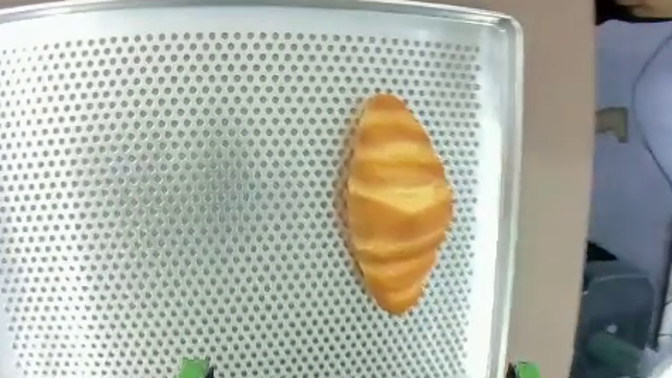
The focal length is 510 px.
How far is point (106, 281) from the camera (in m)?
0.32
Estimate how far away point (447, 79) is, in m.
0.35
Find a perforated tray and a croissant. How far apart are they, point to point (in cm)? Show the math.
Perforated tray: pixel (116, 160), depth ≈ 30.3 cm
Croissant: pixel (398, 200), depth ≈ 30.7 cm
Offset in the image plane ≈ 18.1 cm
Depth offset = 30.7 − 30.3 = 0.4 cm
Total distance = √(offset in the image plane² + depth offset²) = √(18.1² + 0.4²) = 18.1 cm
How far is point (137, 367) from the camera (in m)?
0.33
